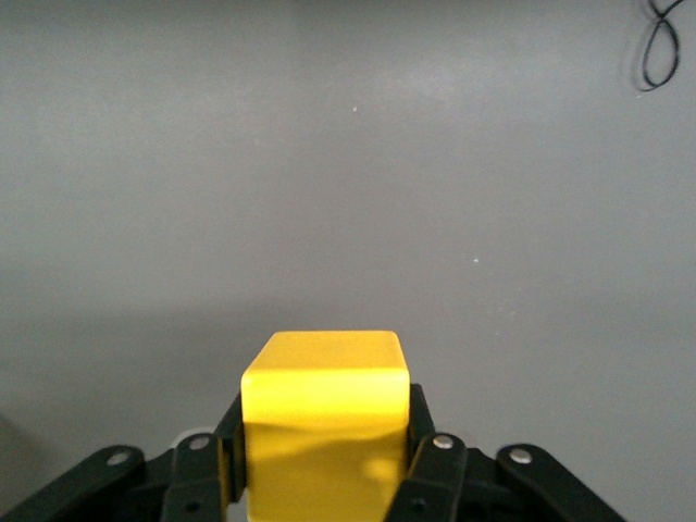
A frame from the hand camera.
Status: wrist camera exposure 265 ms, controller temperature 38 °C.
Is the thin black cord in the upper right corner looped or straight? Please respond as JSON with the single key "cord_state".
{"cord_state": "looped"}

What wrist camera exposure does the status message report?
The reported wrist camera exposure is 265 ms.

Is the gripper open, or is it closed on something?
The gripper is closed on a yellow block.

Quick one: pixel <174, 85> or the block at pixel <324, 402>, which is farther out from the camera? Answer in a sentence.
Depth comparison of the block at pixel <324, 402> and pixel <174, 85>: the farther is pixel <174, 85>.

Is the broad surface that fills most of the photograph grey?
Yes, it is grey.

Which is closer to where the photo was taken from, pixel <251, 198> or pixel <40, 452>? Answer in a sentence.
In the depth comparison of pixel <251, 198> and pixel <40, 452>, the closer one is pixel <251, 198>.

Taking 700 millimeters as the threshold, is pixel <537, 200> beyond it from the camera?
no

